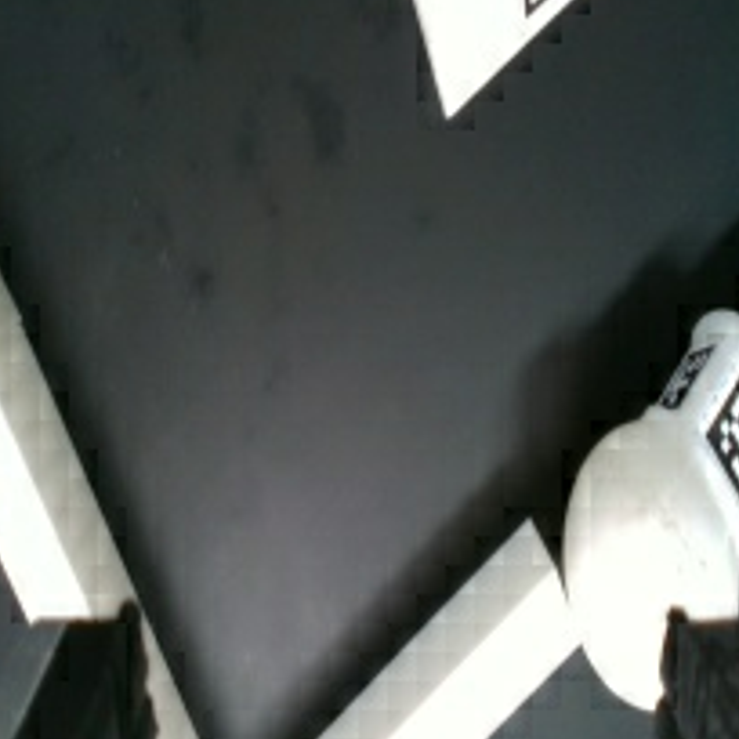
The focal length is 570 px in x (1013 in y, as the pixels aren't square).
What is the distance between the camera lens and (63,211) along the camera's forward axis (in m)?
0.223

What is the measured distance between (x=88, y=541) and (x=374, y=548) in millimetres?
114

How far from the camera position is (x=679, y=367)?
0.772 feet

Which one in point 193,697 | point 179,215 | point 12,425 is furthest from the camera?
point 193,697

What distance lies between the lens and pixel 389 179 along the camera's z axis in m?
0.228

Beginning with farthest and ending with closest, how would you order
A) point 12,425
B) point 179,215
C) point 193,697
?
point 193,697, point 179,215, point 12,425

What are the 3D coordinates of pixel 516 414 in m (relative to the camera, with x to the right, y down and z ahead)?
(0.062, 0.011, 0.243)

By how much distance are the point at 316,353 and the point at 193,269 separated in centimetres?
5.3

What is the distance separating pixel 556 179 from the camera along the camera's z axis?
0.232 metres

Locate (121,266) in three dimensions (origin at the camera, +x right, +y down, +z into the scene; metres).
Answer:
(-0.098, -0.023, 0.226)

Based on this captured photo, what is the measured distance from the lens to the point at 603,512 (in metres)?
0.208

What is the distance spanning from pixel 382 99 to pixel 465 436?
0.282 ft

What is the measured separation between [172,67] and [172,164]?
21 millimetres

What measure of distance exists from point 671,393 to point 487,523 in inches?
3.06

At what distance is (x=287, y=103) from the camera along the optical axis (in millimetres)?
222

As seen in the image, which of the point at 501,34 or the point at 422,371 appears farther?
the point at 422,371

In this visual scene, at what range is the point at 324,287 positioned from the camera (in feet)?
0.761

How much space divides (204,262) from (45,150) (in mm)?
64

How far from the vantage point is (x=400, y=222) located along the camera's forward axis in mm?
230

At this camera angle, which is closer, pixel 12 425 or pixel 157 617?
pixel 12 425

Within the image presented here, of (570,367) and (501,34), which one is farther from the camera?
(570,367)

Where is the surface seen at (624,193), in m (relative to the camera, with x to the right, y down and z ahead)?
(0.104, -0.040, 0.234)

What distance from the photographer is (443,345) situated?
0.238 meters
